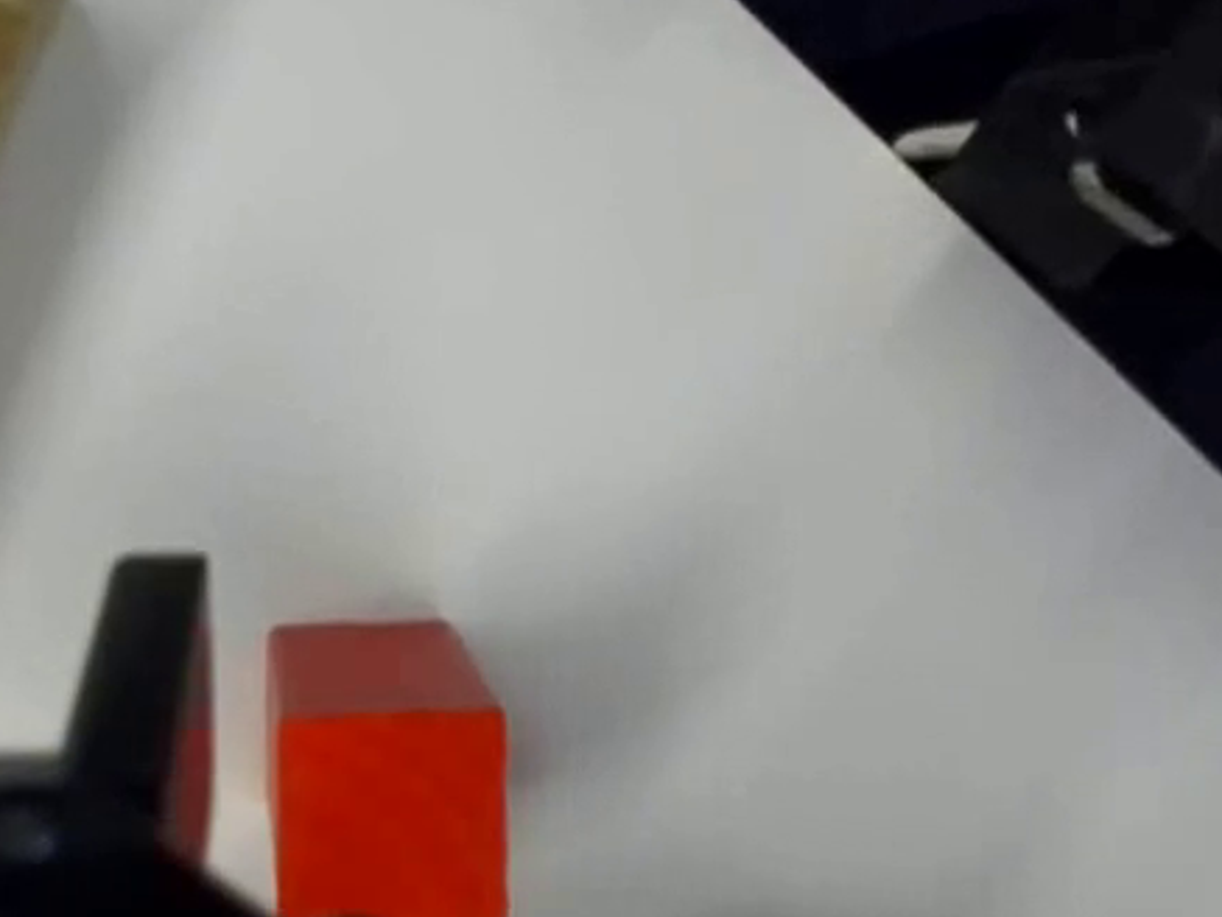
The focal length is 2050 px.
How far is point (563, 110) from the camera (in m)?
0.316
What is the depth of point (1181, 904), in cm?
33.7
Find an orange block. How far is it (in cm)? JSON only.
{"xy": [387, 719], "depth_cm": 26.5}
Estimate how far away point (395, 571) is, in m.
0.321
